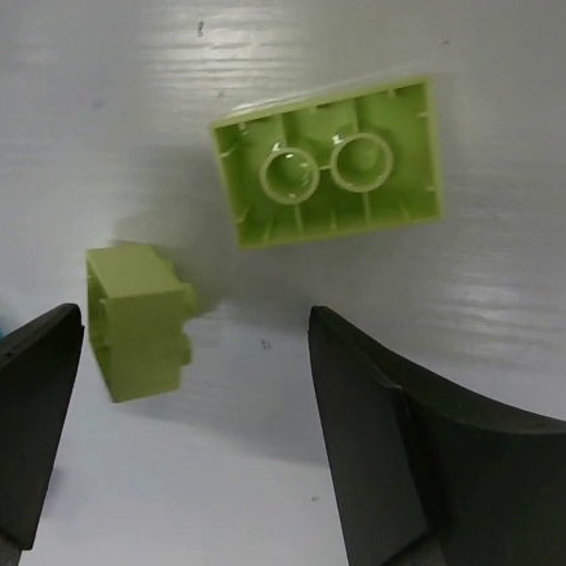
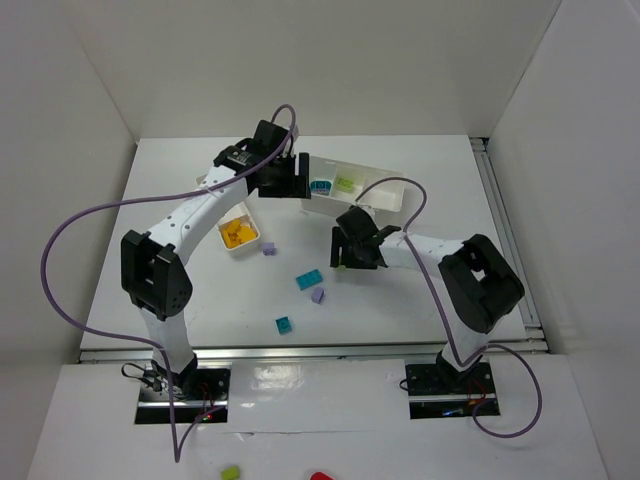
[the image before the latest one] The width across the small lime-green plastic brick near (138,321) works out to 0.027 metres.
